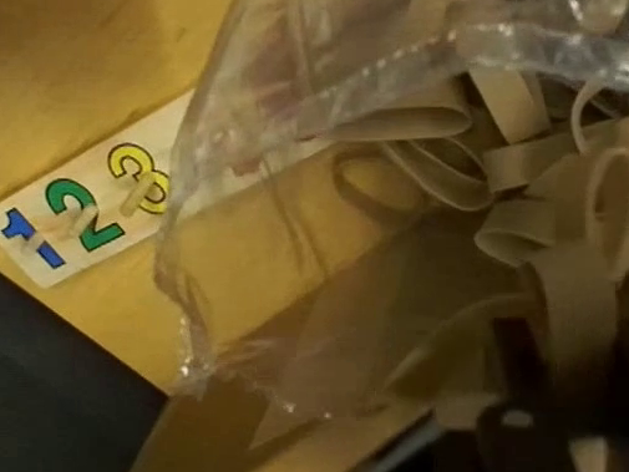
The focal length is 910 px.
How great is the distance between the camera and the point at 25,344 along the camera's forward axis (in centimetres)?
53.5

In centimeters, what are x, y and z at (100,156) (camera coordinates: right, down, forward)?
(-10.4, -3.9, 46.5)

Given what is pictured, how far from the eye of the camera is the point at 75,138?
471 mm

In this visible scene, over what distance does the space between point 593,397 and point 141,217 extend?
363 millimetres

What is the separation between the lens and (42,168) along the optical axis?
19.12 inches

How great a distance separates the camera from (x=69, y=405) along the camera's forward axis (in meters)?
0.543

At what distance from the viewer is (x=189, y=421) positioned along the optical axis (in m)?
0.471

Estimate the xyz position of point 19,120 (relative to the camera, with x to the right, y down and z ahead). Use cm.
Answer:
(-14.4, -5.6, 47.3)

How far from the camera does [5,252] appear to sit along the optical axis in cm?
51.5

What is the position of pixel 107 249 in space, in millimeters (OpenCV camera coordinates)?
(-108, 8, 497)

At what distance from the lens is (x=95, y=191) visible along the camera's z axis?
18.81 inches

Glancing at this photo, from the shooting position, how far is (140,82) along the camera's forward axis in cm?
44.5

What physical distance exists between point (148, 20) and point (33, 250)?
0.154 meters

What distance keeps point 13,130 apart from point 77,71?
0.173 ft

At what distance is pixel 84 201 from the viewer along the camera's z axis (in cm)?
48.2
